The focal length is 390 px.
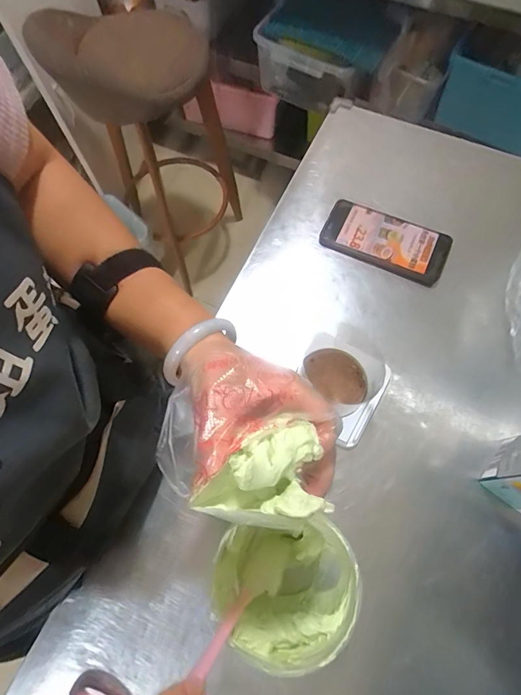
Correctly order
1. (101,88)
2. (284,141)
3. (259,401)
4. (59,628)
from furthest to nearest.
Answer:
1. (284,141)
2. (101,88)
3. (59,628)
4. (259,401)

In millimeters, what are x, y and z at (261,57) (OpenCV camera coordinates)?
(4, -795, 1091)

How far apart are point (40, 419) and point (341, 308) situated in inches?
14.74

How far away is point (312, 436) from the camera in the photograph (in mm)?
228

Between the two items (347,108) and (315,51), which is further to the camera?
(315,51)

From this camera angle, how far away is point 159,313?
29.3cm

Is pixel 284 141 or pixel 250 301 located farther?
pixel 284 141

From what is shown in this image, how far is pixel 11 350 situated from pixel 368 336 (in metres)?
0.399

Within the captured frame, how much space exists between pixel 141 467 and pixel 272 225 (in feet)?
1.168

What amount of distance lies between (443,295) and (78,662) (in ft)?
1.839

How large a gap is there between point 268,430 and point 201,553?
24.5 centimetres

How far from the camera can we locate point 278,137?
1366 mm

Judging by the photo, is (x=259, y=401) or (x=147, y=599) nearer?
(x=259, y=401)

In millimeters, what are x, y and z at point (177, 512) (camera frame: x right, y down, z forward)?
(-87, 174, 407)

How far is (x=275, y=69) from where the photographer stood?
107.1 centimetres

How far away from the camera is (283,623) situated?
1.077 feet

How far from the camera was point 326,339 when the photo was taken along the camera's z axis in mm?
518

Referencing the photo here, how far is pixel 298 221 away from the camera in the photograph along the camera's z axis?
1.782 ft

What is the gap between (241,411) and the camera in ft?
0.767

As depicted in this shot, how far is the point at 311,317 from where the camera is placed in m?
0.519

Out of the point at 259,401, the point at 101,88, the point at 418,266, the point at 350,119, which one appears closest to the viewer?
the point at 259,401

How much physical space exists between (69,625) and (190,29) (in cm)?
142.2

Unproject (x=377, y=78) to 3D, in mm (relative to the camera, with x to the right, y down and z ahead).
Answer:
(330, -755, 1116)
